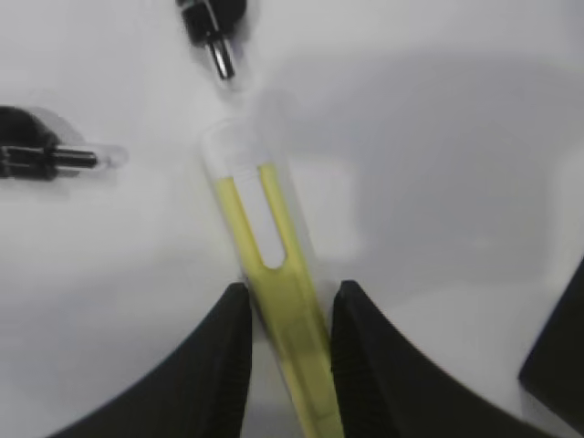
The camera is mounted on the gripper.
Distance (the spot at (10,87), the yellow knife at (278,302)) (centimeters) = 8.2
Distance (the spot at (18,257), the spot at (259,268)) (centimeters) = 5.8
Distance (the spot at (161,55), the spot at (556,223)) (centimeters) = 12.3
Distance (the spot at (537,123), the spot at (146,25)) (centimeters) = 11.1
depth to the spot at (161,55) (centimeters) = 10.9
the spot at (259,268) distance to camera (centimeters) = 11.7
